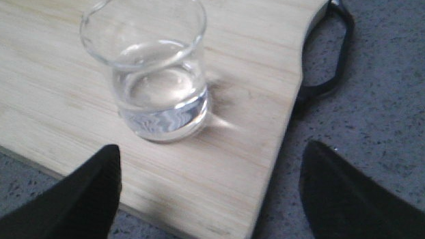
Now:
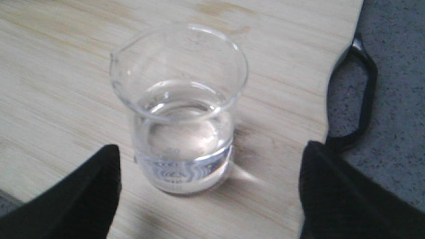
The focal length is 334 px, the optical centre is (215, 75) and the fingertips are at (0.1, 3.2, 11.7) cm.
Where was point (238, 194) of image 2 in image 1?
[215, 139]
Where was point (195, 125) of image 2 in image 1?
[167, 76]
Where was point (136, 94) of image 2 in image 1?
[112, 55]
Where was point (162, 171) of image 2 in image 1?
[142, 120]
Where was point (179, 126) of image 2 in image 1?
[152, 78]
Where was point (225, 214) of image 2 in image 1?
[203, 156]
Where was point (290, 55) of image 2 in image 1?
[268, 14]
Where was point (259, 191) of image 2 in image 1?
[235, 136]
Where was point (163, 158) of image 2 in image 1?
[141, 108]
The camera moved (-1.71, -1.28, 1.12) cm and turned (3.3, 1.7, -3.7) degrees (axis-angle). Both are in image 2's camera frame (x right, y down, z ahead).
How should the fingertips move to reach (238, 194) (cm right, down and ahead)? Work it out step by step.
Match in image 1: (215, 139)
Lens distortion: small
With the camera's turn undone = (215, 139) rotated by (-3.3, -1.7, 3.7) degrees = (200, 159)
Shift in x = 200 - 238 = -38 px
Pixels from centre = 200 - 215 = -15 px
Depth = (focal length * move right - pixels from centre * move ahead) / shift = (334 * (-1.71) - (-15) * 1.12) / (-38) = (-571.14 - (-16.8)) / (-38) = -554.34 / (-38) = 14.6 cm
Right of the camera = (x - centre x) * depth / focal length = (238 - 215) * 14.6 / 334 = 1.0 cm
Down from the camera = (y - centre y) * depth / focal length = (194 - 75) * 14.6 / 334 = 5.2 cm
Offset = (right, down, depth) - fingertips = (1.0, 5.2, 14.6) - (0.1, 3.2, 11.7) = (0.9, 2.0, 2.9) cm
Is that point where the fingertips would close? no
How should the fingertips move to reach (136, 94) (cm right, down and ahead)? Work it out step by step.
Match in image 1: (112, 55)
Lens distortion: small
With the camera's turn undone = (112, 55) rotated by (-3.3, -1.7, 3.7) degrees = (102, 67)
Shift in x = 102 - 136 = -34 px
Pixels from centre = 102 - 215 = -113 px
Depth = (focal length * move right - pixels from centre * move ahead) / shift = (334 * (-1.71) - (-113) * 1.12) / (-34) = (-571.14 - (-126.56)) / (-34) = -444.58 / (-34) = 13.1 cm
Right of the camera = (x - centre x) * depth / focal length = (136 - 215) * 13.1 / 334 = -3.1 cm
Down from the camera = (y - centre y) * depth / focal length = (94 - 75) * 13.1 / 334 = 0.7 cm
Offset = (right, down, depth) - fingertips = (-3.1, 0.7, 13.1) - (0.1, 3.2, 11.7) = (-3.2, -2.5, 1.4) cm
Is that point where the fingertips would close? no
